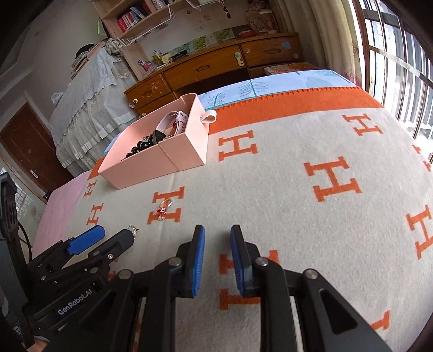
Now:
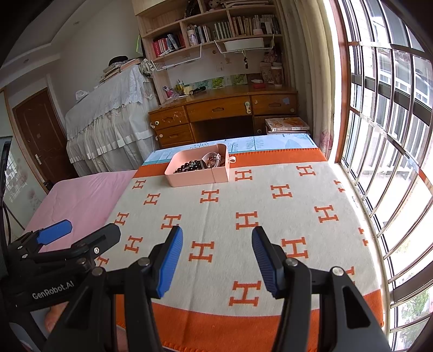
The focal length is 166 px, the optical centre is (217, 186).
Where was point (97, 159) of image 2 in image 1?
[85, 156]
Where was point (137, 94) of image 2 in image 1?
[109, 76]
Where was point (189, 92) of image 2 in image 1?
[168, 60]
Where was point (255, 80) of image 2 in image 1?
[243, 32]
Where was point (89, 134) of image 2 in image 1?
[72, 134]
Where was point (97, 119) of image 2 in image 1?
[75, 115]
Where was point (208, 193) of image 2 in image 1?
[163, 198]
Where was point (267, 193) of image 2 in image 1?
[300, 187]
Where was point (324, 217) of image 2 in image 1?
[421, 239]
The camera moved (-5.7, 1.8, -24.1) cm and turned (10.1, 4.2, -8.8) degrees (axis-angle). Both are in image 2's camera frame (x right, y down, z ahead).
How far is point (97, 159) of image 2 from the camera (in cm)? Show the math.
Same point in image 1: (85, 156)
Lens distortion: too large to triangulate
Depth ≈ 147.2 cm
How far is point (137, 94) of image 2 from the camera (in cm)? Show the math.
Same point in image 1: (109, 76)
Lens distortion: too large to triangulate
Depth ≈ 118.2 cm
